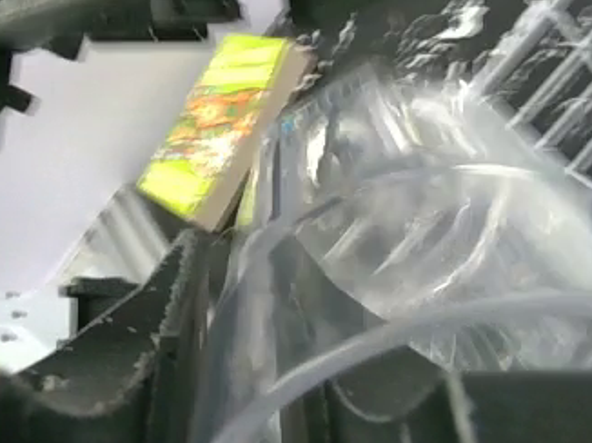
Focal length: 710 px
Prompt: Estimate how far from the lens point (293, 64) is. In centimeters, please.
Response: 69.1 centimeters

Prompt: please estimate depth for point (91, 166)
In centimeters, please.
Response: 79.7 centimeters

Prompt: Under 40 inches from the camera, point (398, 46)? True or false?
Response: true

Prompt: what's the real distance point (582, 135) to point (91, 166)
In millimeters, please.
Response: 528 millimeters

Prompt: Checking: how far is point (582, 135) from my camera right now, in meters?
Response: 0.481 meters

